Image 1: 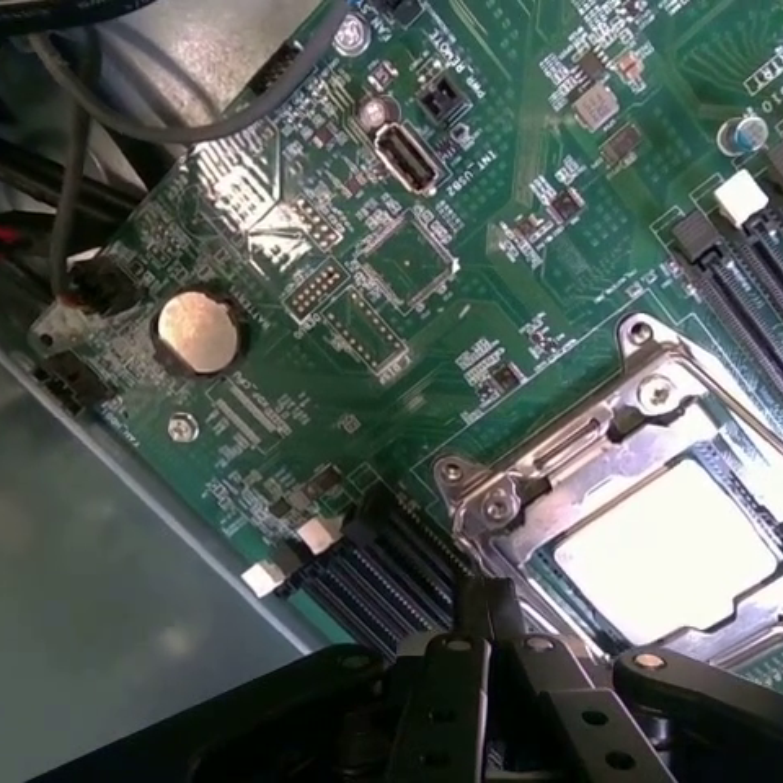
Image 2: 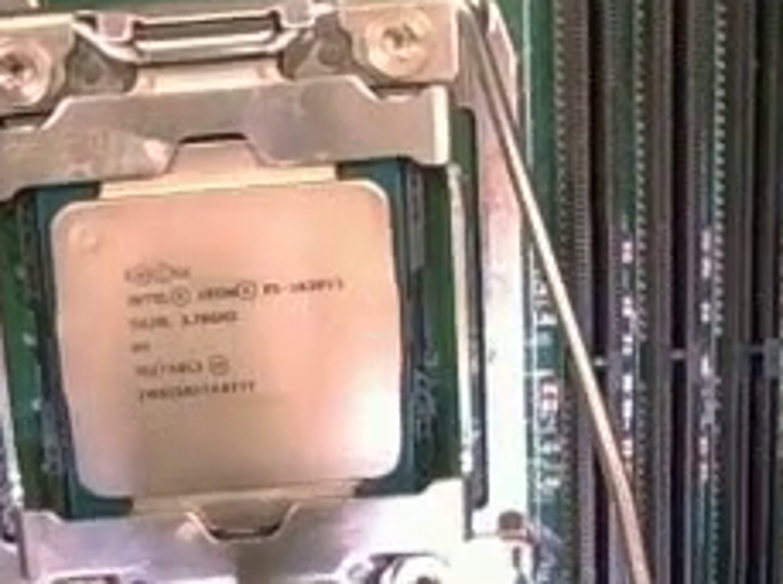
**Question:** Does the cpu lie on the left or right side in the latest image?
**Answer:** left

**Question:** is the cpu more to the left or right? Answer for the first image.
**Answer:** right

